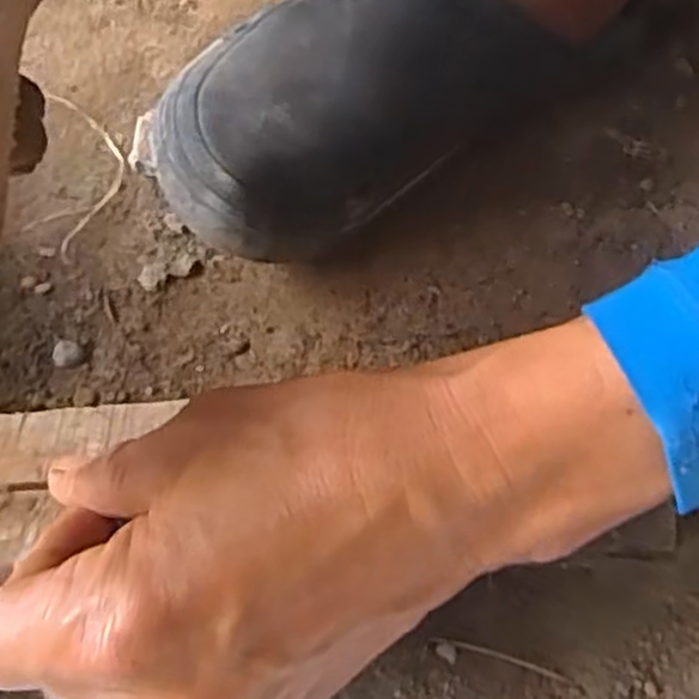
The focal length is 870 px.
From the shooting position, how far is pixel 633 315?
0.20 metres

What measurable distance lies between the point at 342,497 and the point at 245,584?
0.092 feet

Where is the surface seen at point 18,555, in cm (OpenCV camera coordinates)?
(-9.6, 5.9, 26.8)

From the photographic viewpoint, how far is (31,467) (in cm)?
28.4

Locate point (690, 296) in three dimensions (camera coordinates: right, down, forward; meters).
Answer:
(0.079, -0.012, 0.198)

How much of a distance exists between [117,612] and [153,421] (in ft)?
0.34

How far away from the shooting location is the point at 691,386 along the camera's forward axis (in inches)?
7.46

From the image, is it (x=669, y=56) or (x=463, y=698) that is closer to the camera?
(x=463, y=698)

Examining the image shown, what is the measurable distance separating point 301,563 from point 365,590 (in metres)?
0.02

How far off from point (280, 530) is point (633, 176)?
0.861ft

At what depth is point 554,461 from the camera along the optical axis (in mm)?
203

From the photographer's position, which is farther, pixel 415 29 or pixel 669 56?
pixel 669 56

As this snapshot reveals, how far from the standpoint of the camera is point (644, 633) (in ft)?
0.93

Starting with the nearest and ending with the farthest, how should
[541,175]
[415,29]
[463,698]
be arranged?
[463,698] → [415,29] → [541,175]

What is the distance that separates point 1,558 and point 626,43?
36.3 centimetres

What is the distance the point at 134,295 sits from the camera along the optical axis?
35.9 cm

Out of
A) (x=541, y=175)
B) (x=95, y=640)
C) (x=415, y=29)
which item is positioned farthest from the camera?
(x=541, y=175)

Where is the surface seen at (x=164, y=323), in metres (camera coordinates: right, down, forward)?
(-0.073, -0.011, 0.353)

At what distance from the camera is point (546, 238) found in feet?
1.20

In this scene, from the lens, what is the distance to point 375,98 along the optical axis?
35.0cm

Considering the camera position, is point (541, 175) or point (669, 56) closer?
point (541, 175)

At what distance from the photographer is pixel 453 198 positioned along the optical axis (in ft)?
1.25

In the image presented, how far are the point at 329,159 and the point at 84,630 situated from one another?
0.21 meters
